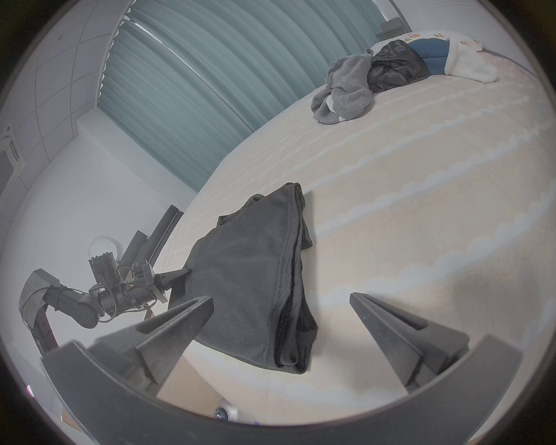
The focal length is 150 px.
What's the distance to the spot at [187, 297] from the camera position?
8.9 in
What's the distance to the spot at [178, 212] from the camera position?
86.8 in
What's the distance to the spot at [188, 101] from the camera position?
49.4 in
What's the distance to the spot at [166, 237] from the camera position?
77.1 in
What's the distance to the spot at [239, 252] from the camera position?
7.8 in
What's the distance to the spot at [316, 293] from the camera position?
4.8 in
